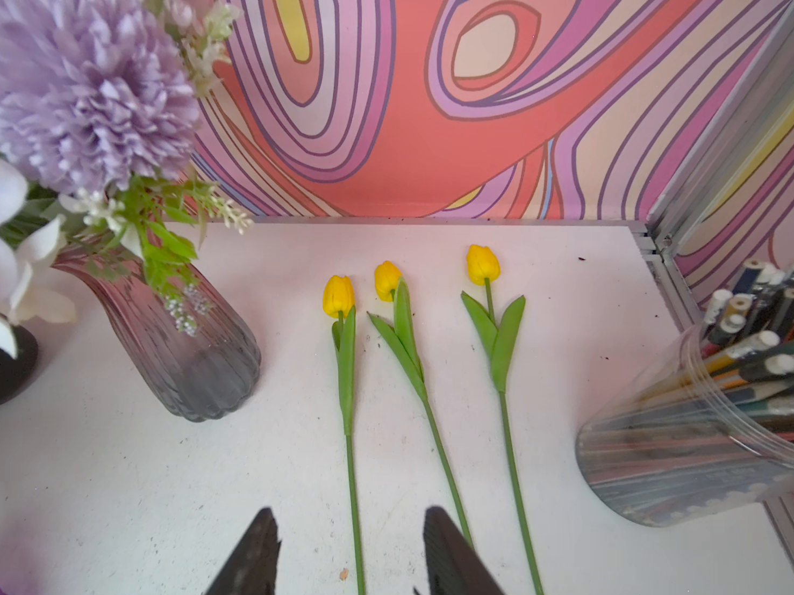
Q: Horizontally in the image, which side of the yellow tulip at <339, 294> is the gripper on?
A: Right.
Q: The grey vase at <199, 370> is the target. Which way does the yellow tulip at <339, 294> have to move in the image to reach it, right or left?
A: Left.
